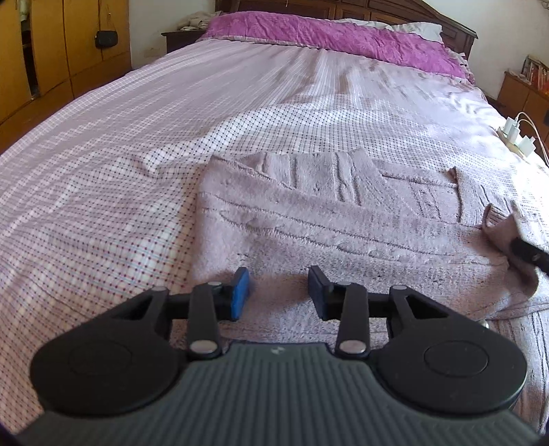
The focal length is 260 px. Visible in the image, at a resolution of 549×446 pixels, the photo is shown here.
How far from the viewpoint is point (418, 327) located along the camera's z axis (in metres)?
0.06

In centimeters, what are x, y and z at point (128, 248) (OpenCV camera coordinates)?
(-12.0, 3.0, 17.7)

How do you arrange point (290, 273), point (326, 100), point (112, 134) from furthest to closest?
point (326, 100), point (112, 134), point (290, 273)

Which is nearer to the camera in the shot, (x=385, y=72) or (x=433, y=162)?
(x=433, y=162)

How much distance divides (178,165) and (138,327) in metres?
0.23

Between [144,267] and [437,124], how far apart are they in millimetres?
639

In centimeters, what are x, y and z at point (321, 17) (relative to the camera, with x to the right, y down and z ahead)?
(31.8, -142.4, 146.2)

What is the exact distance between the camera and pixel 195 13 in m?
1.56

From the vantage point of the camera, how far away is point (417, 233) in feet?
0.70

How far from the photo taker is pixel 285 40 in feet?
3.80

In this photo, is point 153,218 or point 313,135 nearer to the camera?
point 153,218

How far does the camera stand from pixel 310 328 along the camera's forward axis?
14.5cm

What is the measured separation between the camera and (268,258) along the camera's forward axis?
18.1cm

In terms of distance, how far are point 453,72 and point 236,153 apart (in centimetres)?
174.5

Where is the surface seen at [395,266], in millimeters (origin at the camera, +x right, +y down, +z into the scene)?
(90, 42, 179)

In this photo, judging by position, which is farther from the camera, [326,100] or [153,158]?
[326,100]

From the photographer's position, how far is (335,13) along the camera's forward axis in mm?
1437

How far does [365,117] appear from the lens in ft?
1.40

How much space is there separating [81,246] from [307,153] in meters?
0.27

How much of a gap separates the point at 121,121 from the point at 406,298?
451 millimetres

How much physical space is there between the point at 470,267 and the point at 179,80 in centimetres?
67.4

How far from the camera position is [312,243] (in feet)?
0.63

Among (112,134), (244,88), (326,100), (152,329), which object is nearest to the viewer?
(152,329)
